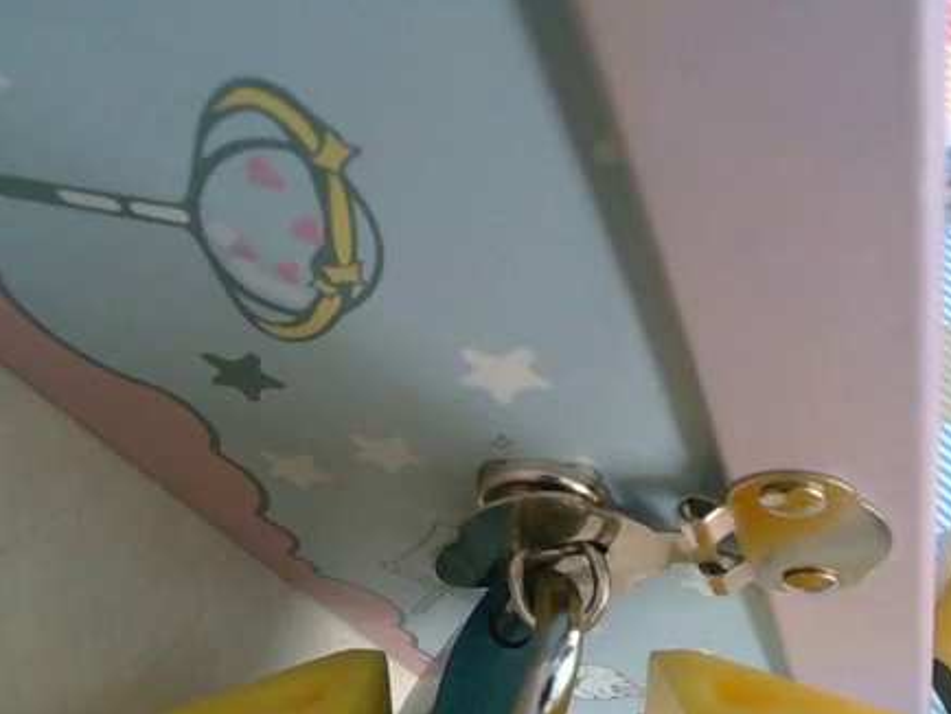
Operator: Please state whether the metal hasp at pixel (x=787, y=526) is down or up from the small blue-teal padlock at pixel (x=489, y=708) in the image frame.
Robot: up
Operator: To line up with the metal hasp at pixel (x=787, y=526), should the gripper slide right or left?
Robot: right
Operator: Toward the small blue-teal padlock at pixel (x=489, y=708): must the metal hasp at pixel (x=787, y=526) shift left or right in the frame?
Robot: left
